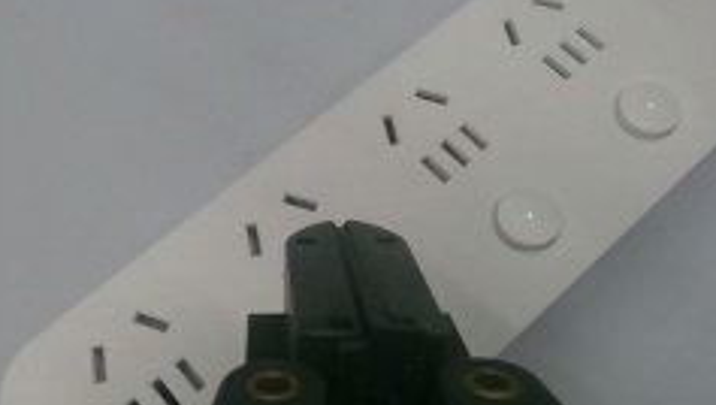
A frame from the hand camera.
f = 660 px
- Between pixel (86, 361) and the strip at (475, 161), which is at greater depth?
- the strip at (475, 161)
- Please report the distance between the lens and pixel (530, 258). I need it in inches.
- 6 in
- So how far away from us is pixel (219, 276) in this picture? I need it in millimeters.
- 138 mm
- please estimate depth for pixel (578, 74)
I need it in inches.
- 7 in
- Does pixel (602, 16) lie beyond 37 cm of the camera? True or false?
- false
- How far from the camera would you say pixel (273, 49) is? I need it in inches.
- 8 in
